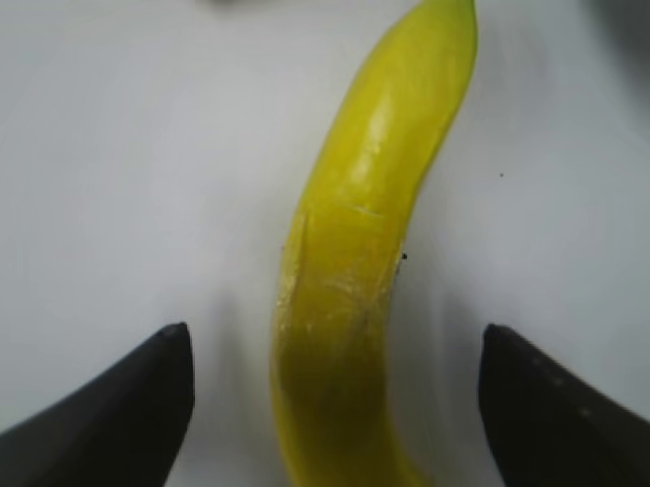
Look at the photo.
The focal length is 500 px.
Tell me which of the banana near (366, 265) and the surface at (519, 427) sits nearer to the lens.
That would be the surface at (519, 427).
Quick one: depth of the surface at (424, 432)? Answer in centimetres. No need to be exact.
That's 17 centimetres.
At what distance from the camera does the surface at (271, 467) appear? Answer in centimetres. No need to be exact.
The surface at (271, 467) sits about 17 centimetres away.
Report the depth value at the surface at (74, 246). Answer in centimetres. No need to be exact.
It's 17 centimetres away.
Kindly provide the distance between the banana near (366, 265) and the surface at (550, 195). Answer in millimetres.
About 74 millimetres.
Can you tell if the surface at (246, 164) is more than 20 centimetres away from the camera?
No
